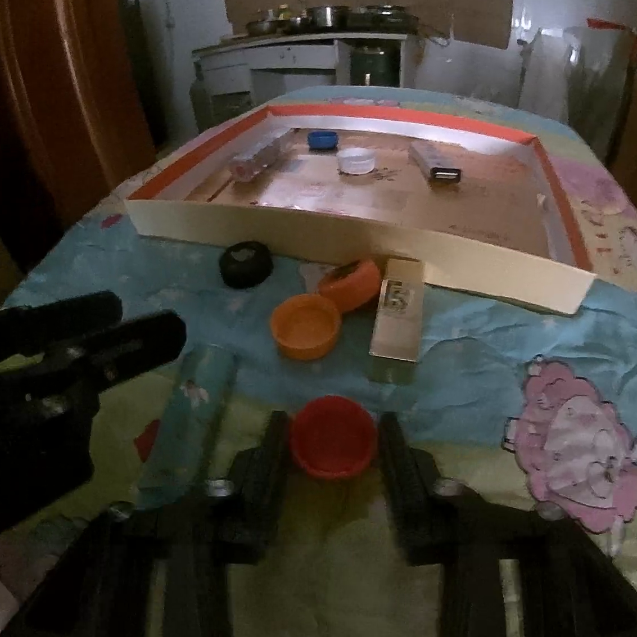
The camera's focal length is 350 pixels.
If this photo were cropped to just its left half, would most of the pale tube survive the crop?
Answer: Yes
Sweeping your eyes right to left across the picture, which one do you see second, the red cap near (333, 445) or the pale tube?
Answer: The pale tube
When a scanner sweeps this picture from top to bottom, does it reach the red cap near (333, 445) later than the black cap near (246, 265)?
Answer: Yes
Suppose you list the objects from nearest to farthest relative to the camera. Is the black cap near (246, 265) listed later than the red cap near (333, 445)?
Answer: Yes
